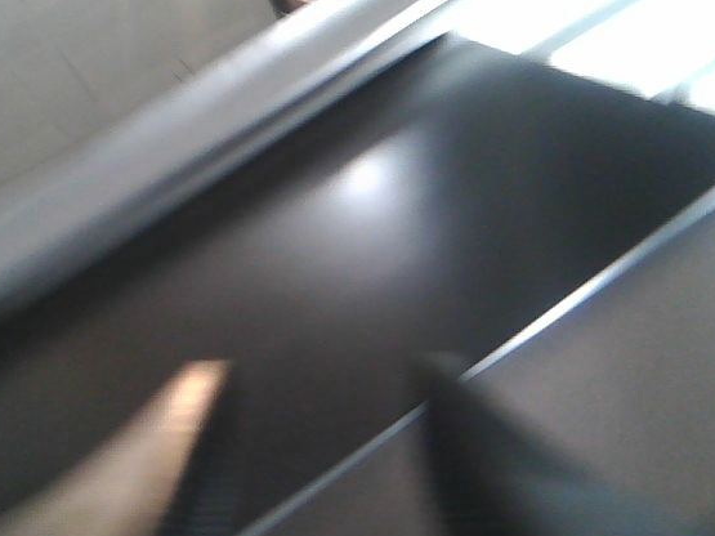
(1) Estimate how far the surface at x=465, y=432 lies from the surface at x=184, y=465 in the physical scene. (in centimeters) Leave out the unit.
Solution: 4
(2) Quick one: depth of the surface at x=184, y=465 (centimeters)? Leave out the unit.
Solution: 8
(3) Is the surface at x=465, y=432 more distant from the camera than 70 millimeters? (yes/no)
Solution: Yes
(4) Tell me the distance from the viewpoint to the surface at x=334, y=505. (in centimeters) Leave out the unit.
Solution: 20
